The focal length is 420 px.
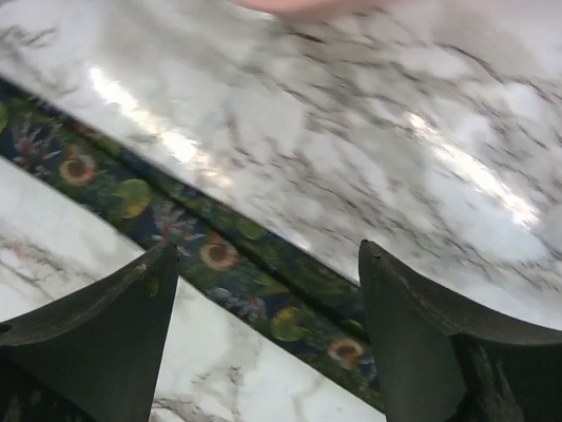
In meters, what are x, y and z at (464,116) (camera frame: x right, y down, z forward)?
(0.091, -0.047, 0.203)

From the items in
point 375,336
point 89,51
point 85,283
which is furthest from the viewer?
point 85,283

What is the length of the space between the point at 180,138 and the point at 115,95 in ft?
0.14

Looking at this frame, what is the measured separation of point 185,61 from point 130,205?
8.3 cm

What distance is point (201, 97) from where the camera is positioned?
0.716 ft

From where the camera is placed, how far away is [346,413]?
0.841ft

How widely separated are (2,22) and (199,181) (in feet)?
0.46

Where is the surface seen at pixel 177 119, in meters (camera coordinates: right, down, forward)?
(-0.056, -0.049, 0.223)

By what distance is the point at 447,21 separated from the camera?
193mm

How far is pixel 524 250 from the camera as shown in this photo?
216 mm

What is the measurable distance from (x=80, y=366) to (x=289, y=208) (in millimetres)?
160

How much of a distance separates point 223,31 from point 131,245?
133 millimetres

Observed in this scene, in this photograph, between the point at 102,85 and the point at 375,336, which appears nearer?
the point at 375,336

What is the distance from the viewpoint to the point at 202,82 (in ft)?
0.71

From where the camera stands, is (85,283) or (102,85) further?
(85,283)

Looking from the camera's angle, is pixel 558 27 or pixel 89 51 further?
pixel 89 51

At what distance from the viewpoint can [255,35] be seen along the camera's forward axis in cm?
20.6

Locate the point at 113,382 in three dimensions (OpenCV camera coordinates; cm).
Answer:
(-3.6, 3.7, 8.9)

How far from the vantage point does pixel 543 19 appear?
0.19 meters

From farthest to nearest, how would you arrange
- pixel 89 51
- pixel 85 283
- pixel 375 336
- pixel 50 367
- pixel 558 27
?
pixel 85 283, pixel 89 51, pixel 558 27, pixel 375 336, pixel 50 367

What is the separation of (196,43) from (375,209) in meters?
0.13

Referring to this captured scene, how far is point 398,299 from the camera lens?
0.10 meters

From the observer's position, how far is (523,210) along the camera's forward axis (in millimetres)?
211
